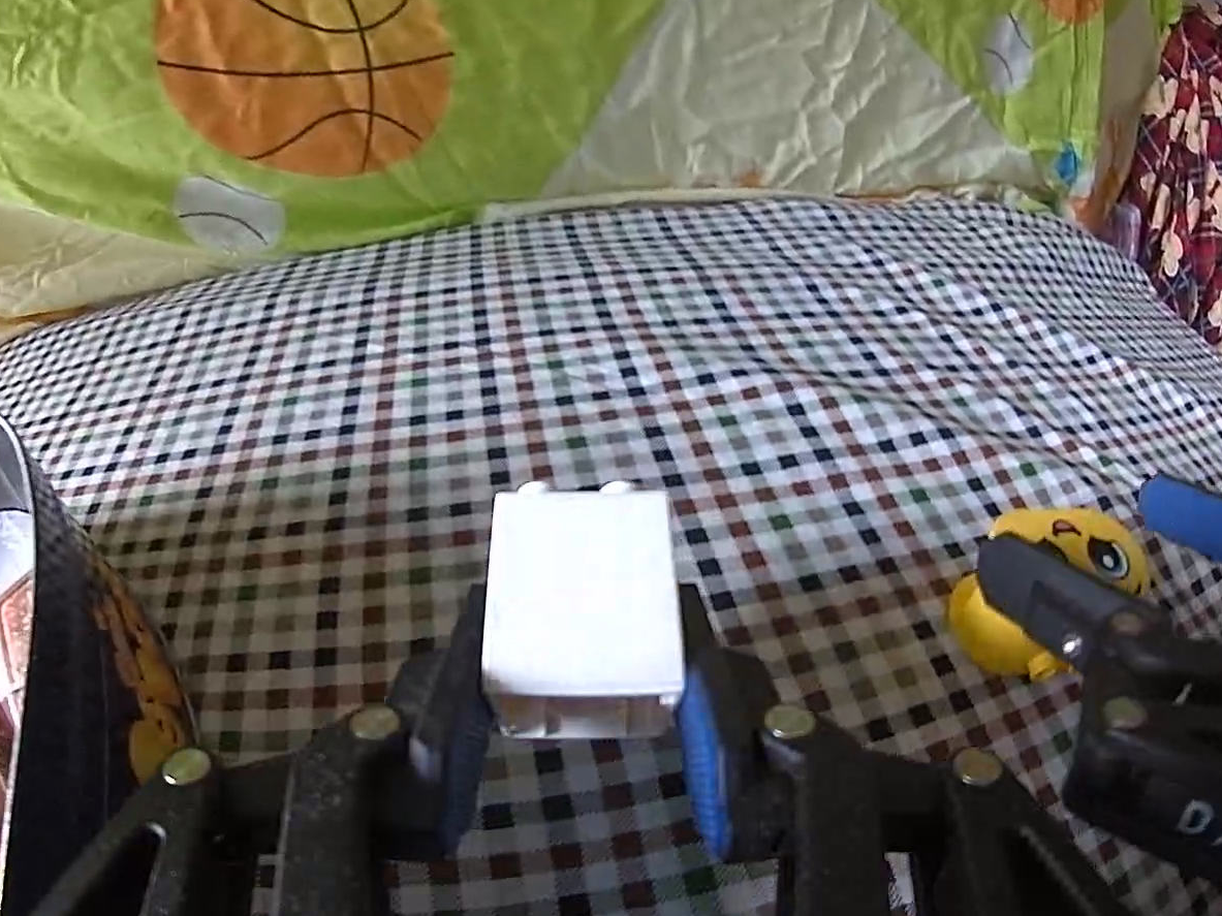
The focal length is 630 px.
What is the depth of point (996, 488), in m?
0.196
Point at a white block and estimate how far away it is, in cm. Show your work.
Position in the image: (582, 601)
Endpoints: (583, 491), (583, 738)
Size in pixels = 738 - 491 = 247 px
Actual size ≈ 4.3 cm
Distance = focal length * actual size / size in pixels = 630 * 4.3 / 247 = 11.0 cm
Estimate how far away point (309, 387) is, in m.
0.249
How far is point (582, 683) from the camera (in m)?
0.092
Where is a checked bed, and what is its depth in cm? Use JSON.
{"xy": [703, 358], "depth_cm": 25.4}
